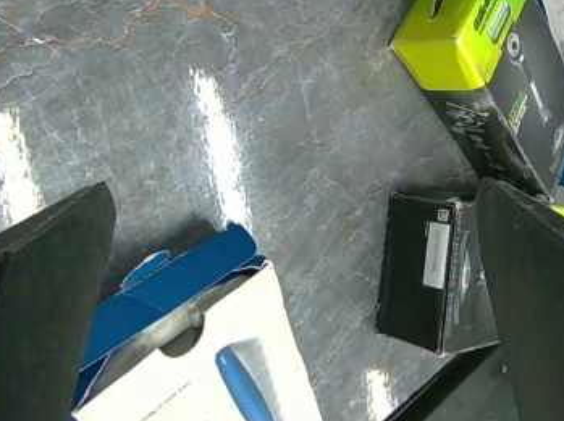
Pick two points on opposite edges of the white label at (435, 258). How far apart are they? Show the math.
Real size ≈ 4.1 cm
Edges: (433, 287), (439, 223)
Size in pixels = √((439 − 433)² + (287 − 223)²) = 64 px
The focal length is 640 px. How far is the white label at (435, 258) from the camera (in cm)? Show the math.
Depth = focal length × real size ÷ size in pixels = 640 × 4.1 ÷ 64 = 41.0 cm
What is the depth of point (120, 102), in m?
0.29
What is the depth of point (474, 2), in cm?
40.4
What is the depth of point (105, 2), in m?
0.29
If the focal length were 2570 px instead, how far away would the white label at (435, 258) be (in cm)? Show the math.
Depth = focal length × real size ÷ size in pixels = 2570 × 4.1 ÷ 64 = 164.6 cm
